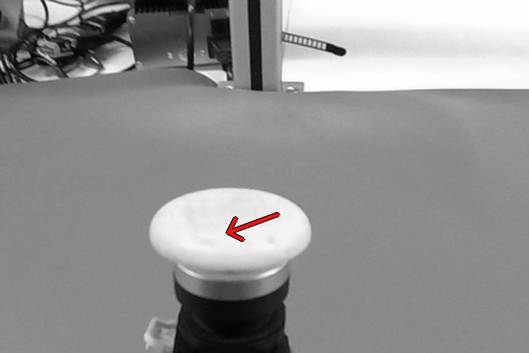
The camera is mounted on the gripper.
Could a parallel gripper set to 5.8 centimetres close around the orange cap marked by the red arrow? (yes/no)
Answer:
yes
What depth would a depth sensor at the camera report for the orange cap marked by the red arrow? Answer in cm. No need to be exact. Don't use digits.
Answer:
twelve centimetres
